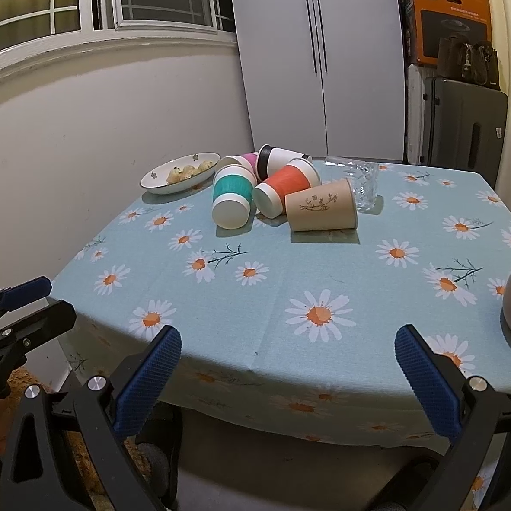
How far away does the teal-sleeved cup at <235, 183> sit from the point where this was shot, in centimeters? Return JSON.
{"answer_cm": 38.4}

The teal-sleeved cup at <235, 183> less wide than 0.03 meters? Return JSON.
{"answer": false}

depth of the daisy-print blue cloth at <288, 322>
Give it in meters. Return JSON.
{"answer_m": 0.251}

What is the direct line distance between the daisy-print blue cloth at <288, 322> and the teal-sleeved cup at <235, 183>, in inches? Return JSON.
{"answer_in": 9.1}

